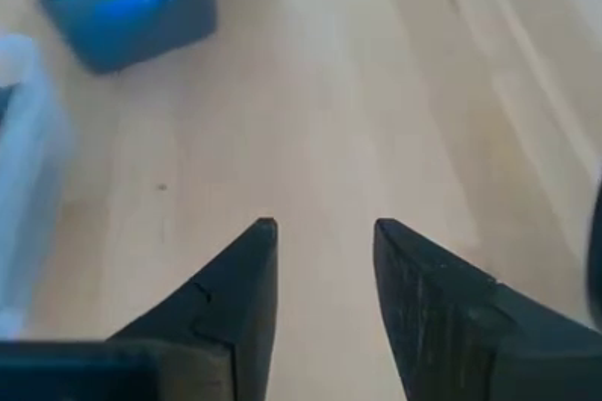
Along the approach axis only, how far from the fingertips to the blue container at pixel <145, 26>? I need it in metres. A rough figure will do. ~0.30 metres
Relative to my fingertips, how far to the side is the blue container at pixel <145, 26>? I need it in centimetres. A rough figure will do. left by 11 centimetres
